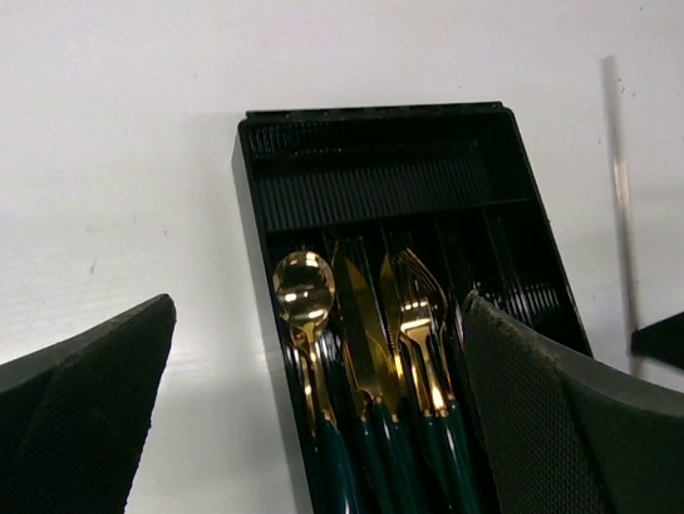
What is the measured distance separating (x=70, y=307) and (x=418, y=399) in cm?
23.1

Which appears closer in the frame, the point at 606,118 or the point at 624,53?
the point at 606,118

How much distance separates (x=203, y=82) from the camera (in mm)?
366

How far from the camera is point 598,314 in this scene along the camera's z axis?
0.420m

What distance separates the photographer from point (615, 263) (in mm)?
443

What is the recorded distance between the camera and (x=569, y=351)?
0.328ft

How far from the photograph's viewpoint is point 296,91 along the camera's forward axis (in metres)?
0.389

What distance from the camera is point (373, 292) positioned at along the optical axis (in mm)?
355

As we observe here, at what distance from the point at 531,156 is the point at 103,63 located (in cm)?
36.1

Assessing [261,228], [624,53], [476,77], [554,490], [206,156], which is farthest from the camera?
[624,53]

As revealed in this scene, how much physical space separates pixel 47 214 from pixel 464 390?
0.990 ft

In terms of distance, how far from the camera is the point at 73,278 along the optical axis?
0.302m

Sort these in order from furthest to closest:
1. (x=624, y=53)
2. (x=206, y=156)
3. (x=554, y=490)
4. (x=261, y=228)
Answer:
(x=624, y=53) > (x=206, y=156) > (x=261, y=228) > (x=554, y=490)

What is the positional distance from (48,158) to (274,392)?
0.212 metres

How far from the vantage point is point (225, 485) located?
29.7 cm

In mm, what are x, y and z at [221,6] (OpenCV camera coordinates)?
(-97, -201, 388)

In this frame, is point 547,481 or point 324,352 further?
point 324,352

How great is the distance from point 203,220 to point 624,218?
1.250 feet

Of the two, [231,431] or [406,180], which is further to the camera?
[406,180]

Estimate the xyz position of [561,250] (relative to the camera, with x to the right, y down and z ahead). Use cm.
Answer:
(19.0, -0.6, 42.8)

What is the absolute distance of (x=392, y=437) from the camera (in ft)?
1.052

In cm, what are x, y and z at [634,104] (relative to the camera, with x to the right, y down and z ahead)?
(30.5, -15.9, 51.1)

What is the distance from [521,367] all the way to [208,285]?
26.1cm
